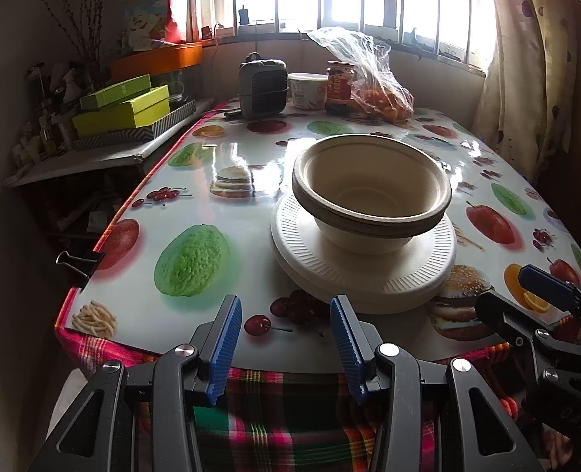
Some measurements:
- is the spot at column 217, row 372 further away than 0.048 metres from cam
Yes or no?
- yes
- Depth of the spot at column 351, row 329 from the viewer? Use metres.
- 0.091 metres
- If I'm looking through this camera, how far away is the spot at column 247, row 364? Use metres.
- 0.155 metres
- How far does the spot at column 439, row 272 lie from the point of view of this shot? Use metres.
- 0.174 metres
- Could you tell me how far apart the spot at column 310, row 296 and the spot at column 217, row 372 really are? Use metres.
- 0.129 metres
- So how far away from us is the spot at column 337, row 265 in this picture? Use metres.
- 0.197 metres
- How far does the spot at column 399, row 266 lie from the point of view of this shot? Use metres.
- 0.195 metres
